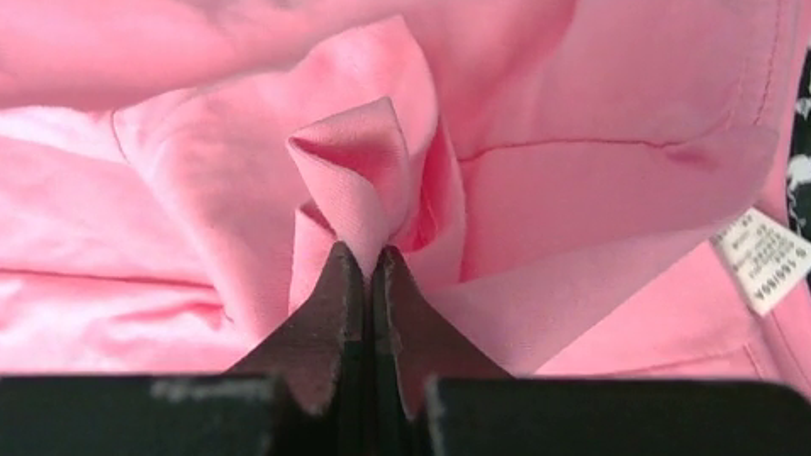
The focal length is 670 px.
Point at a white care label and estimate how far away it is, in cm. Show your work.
Position in the image: (764, 253)
Opposite edges: (736, 279), (788, 229)
Size in the image = sqrt((788 - 736)^2 + (279 - 229)^2) = 72 px
Physical size ≈ 2.4 cm
Depth = focal length * physical size / size in the image = 670 * 2.4 / 72 = 22.3 cm
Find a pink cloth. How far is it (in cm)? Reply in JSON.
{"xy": [104, 177], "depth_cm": 31.0}
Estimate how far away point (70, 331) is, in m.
0.334
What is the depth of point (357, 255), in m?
0.136
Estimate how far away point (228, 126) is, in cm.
25.5
